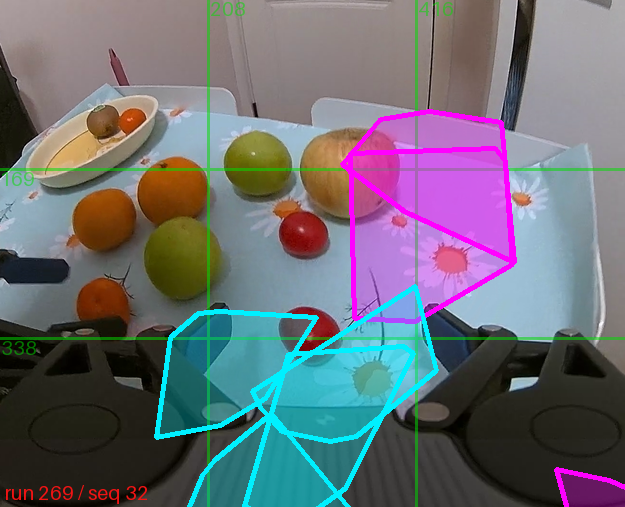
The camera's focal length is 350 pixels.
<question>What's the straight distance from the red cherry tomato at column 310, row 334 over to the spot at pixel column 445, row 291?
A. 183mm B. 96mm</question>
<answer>B. 96mm</answer>
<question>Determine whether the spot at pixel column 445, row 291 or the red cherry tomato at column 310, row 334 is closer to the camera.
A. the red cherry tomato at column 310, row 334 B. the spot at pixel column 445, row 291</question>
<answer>A. the red cherry tomato at column 310, row 334</answer>
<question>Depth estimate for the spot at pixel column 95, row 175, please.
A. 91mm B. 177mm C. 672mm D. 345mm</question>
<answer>D. 345mm</answer>
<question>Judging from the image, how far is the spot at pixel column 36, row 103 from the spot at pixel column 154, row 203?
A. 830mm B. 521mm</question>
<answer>A. 830mm</answer>
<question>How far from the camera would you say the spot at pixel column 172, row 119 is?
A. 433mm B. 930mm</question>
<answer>A. 433mm</answer>
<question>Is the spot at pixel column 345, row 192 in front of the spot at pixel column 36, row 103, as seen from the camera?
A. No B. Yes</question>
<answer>B. Yes</answer>
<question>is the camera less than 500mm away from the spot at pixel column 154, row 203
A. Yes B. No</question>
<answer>A. Yes</answer>
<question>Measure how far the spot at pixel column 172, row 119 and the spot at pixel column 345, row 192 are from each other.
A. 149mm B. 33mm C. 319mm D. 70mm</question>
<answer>C. 319mm</answer>
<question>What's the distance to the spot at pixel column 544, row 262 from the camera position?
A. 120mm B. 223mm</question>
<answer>B. 223mm</answer>
